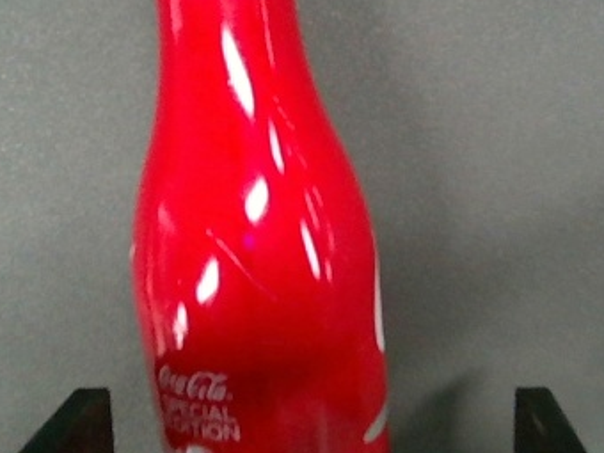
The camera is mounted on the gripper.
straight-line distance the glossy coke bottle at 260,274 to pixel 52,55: 9 centimetres
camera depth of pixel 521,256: 17 centimetres
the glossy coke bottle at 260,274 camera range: 12 centimetres
